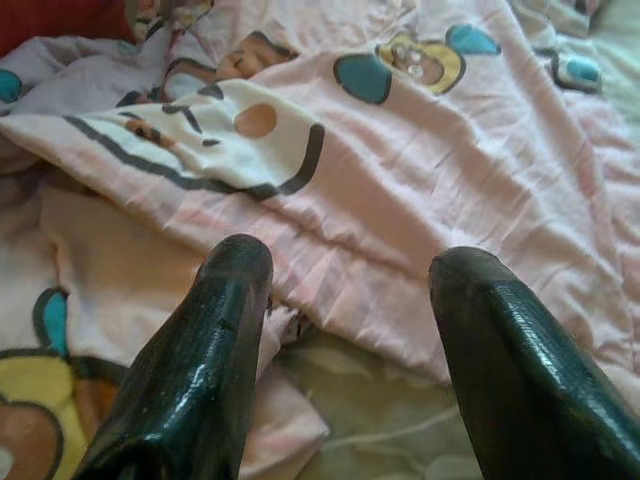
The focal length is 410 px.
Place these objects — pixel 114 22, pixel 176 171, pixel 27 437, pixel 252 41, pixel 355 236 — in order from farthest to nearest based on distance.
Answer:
pixel 114 22
pixel 252 41
pixel 355 236
pixel 176 171
pixel 27 437

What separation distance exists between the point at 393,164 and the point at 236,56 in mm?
223

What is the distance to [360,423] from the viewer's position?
23.3cm

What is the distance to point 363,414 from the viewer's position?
0.234 metres

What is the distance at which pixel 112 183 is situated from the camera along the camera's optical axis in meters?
0.200

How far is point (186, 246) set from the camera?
0.210 m

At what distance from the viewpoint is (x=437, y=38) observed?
0.354 m

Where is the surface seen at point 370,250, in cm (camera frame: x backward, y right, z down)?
(-25.1, 3.1, 0.6)

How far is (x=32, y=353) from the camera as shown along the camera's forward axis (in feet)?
0.556

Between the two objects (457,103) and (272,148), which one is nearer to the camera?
(272,148)

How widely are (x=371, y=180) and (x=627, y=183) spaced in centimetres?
18.5

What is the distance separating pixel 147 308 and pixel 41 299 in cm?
4.6

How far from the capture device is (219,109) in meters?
0.275

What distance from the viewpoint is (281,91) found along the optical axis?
31.6 cm

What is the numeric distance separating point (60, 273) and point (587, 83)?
420 millimetres

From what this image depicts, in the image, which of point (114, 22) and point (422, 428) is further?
point (114, 22)

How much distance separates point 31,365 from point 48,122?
118mm

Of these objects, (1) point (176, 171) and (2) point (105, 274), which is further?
(1) point (176, 171)

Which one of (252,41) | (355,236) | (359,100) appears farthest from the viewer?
(252,41)

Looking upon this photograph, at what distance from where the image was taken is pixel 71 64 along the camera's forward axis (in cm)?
41.2

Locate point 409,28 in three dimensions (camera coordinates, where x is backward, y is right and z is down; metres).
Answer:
(-0.359, 0.080, -0.191)

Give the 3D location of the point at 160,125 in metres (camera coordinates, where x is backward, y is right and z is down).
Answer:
(-0.248, -0.099, -0.071)

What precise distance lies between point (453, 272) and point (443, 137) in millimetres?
234
